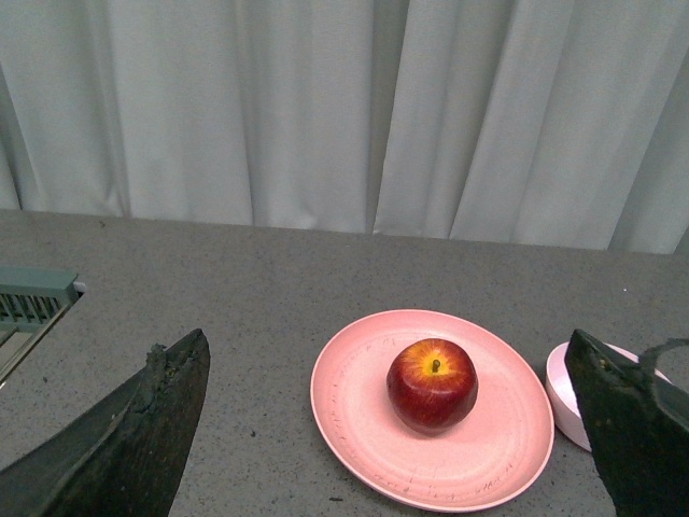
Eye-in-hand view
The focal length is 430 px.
Prompt: Does the plate at (475, 467) measure less than 20 in from side to side? (Y/N)
Response: Y

Prompt: From this vantage point, how far off is the apple at (432, 376)? Measure in inches. Roughly is fine.
Response: 14 in

Prompt: Edge to edge, how wide is the apple at (432, 376)? Measure in inches. Roughly is fine.
Response: 3 in

